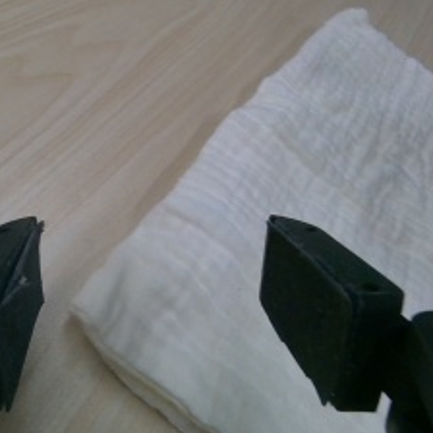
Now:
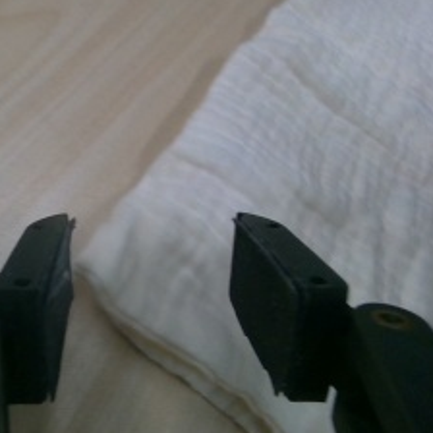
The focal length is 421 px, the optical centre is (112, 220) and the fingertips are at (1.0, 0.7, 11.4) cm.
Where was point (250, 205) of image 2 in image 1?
[231, 257]
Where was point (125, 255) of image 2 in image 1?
[115, 297]
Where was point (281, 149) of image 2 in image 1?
[262, 207]
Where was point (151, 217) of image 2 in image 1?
[141, 264]
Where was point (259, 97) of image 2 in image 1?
[246, 159]
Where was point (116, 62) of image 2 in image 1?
[120, 122]
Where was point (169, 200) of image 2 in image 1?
[157, 249]
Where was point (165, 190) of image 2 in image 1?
[155, 240]
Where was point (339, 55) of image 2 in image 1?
[323, 122]
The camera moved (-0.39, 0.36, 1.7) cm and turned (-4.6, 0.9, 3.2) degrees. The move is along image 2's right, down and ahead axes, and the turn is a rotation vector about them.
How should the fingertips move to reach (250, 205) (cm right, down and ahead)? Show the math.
In image 1: (231, 257)
Lens distortion: small
With the camera's turn undone = (231, 257) rotated by (4.6, -0.9, -3.2) degrees = (224, 217)
Shift in x = 224 - 250 = -26 px
Pixels from centre = 224 - 112 = 112 px
Depth = (focal length * move right - pixels from centre * move ahead) / shift = (421 * (-0.39) - 112 * 1.7) / (-26) = (-164.19 - 190.4) / (-26) = -354.59 / (-26) = 13.6 cm
Right of the camera = (x - centre x) * depth / focal length = (250 - 112) * 13.6 / 421 = 4.5 cm
Down from the camera = (y - centre y) * depth / focal length = (205 - 220) * 13.6 / 421 = -0.5 cm
From the fingertips = (right, down, depth) - fingertips = (4.5, -0.5, 13.6) - (1.0, 0.7, 11.4) = (3.5, -1.2, 2.2) cm
Between the fingers? no
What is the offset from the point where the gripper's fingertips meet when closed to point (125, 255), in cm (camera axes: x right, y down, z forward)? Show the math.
In image 1: (115, 297)
Lens distortion: small
With the camera's turn undone = (115, 297) rotated by (4.6, -0.9, -3.2) degrees = (112, 262)
Shift in x = 112 - 125 = -13 px
Pixels from centre = 112 - 112 = 0 px
Depth = (focal length * move right - pixels from centre * move ahead) / shift = (421 * (-0.39) - 0 * 1.7) / (-13) = (-164.19 - 0) / (-13) = -164.19 / (-13) = 12.6 cm
Right of the camera = (x - centre x) * depth / focal length = (125 - 112) * 12.6 / 421 = 0.4 cm
Down from the camera = (y - centre y) * depth / focal length = (255 - 220) * 12.6 / 421 = 1.0 cm
From the fingertips = (right, down, depth) - fingertips = (0.4, 1.0, 12.6) - (1.0, 0.7, 11.4) = (-0.6, 0.3, 1.2) cm
Between the fingers? maybe
